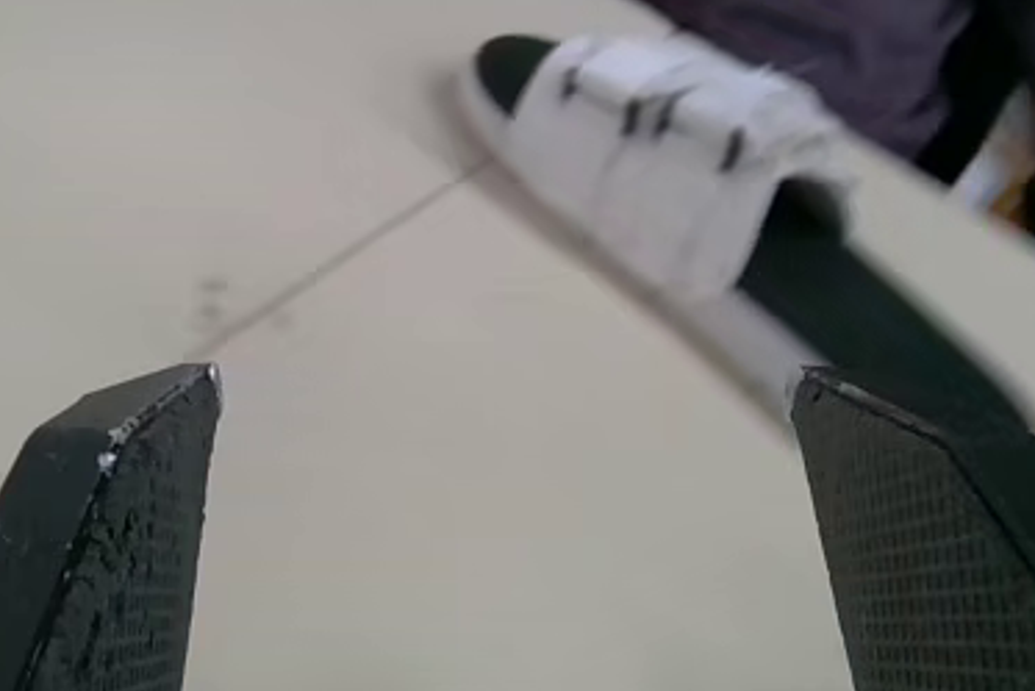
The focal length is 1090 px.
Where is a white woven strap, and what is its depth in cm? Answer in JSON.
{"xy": [661, 142], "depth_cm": 38.1}
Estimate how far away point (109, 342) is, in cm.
30.2
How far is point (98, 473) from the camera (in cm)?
7.2
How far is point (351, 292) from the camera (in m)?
0.351
